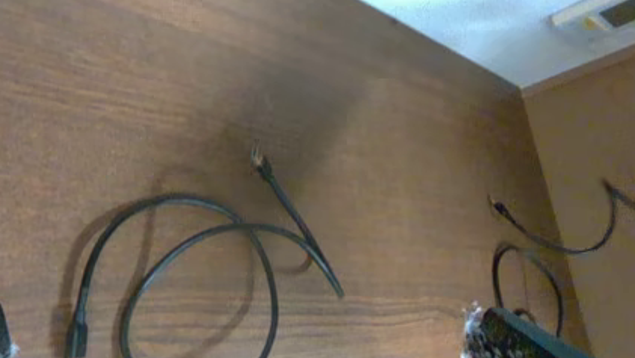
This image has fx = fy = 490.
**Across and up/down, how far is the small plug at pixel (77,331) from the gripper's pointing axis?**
0.110 meters left, then 0.163 meters down.

